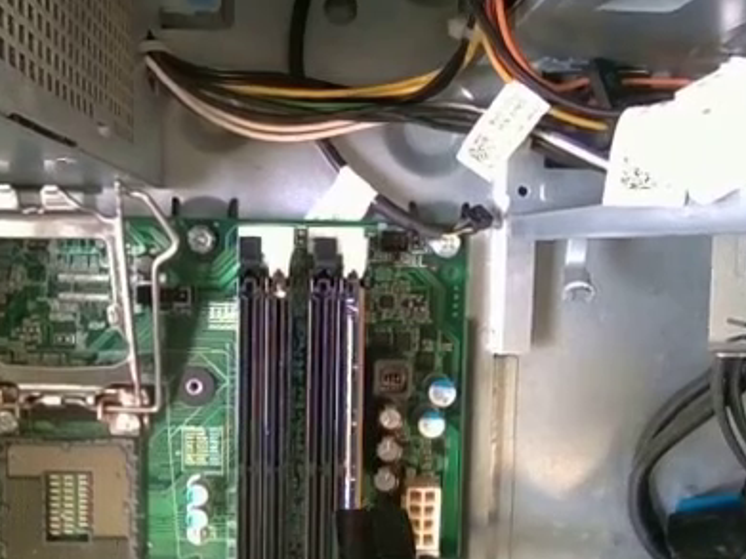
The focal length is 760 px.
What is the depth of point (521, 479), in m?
0.247
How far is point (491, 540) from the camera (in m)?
0.246
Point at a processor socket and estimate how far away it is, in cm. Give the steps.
Position in the image: (62, 500)
Edges: (0, 506), (138, 506)
Apparent size = 138 − 0 = 138 px
Physical size ≈ 4.1 cm
Distance = focal length × physical size ÷ apparent size = 760 × 4.1 ÷ 138 = 22.6 cm
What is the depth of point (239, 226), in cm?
22.1
